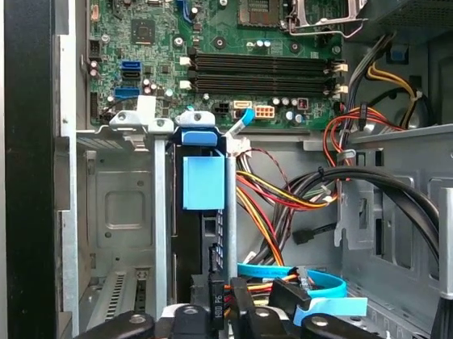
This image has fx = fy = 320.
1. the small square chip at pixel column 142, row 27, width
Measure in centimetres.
2 cm
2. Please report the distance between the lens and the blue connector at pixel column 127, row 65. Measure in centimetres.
28 cm
